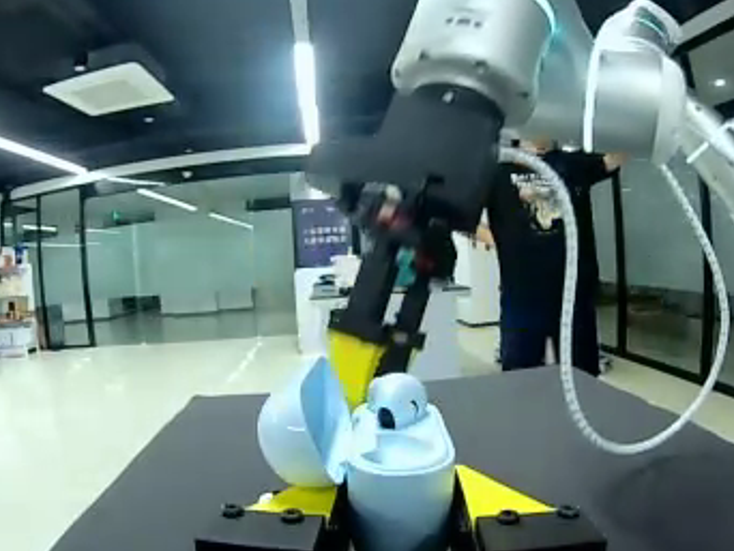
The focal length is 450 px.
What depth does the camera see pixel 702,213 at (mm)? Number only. 2382
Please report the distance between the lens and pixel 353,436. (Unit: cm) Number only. 10.7
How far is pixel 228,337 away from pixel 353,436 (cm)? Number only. 509.5
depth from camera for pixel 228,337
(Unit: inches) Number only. 193.4
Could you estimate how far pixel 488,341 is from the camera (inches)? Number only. 161.5
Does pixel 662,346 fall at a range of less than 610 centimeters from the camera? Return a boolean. True
